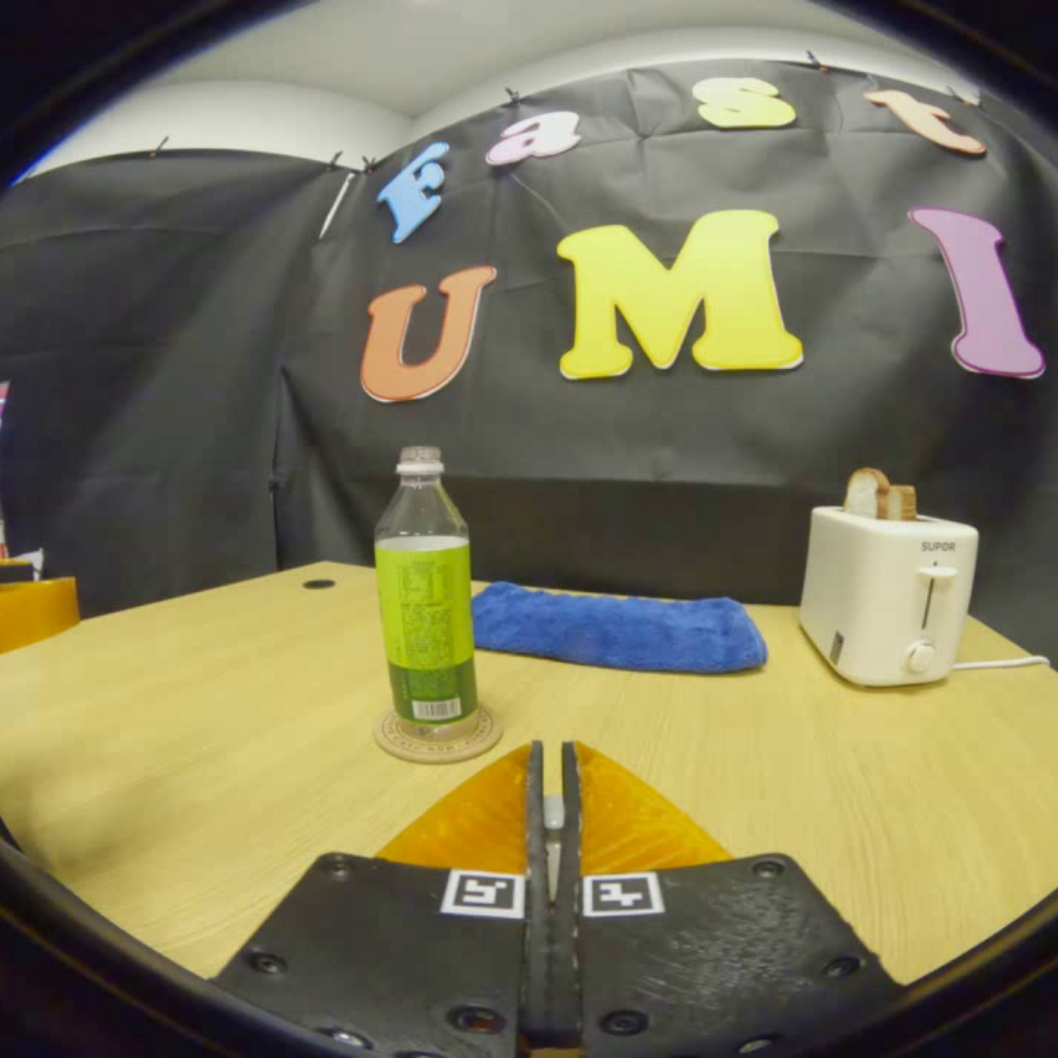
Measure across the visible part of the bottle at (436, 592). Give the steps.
True size ≈ 5.4 cm
Edge pixels: (379, 595), (469, 591)
Size in the image = √((469 - 379)² + (595 - 591)²) = 90 px
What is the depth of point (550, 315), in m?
0.688
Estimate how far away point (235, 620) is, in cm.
49.5
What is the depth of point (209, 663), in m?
0.363
